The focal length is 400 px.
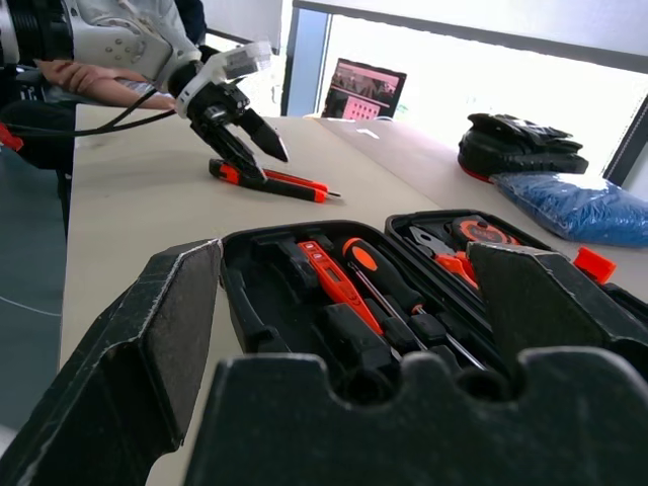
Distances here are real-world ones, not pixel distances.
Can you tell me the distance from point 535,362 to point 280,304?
23.7 centimetres

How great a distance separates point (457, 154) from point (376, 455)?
2.537ft

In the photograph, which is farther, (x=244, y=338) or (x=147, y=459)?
(x=244, y=338)

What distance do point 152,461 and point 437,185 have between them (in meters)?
0.58

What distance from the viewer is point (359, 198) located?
0.51 meters

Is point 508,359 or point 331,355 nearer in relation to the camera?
point 508,359

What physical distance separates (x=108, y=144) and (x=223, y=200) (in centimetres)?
20.6

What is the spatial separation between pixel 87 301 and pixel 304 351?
0.15 m

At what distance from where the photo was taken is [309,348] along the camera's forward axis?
0.805 feet

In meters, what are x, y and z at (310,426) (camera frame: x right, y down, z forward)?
(-0.001, 0.021, 0.045)

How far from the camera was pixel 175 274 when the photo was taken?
71mm

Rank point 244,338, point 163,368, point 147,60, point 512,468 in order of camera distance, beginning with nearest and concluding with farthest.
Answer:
point 512,468 → point 163,368 → point 244,338 → point 147,60

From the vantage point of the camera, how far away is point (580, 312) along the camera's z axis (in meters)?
0.06

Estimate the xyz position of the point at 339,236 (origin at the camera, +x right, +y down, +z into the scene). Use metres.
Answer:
(0.018, -0.004, 0.354)

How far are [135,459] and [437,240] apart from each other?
342 mm

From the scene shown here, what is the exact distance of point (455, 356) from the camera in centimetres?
24.0

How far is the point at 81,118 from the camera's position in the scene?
558 millimetres

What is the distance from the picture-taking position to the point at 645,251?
49.5 cm

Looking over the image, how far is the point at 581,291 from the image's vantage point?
2.59 inches

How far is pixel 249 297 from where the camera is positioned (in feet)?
0.91

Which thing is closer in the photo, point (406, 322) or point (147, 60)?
point (406, 322)

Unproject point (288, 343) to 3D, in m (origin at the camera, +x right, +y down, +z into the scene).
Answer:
(-0.019, 0.063, 0.245)

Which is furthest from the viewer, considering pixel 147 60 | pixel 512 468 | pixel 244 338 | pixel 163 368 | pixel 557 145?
pixel 557 145
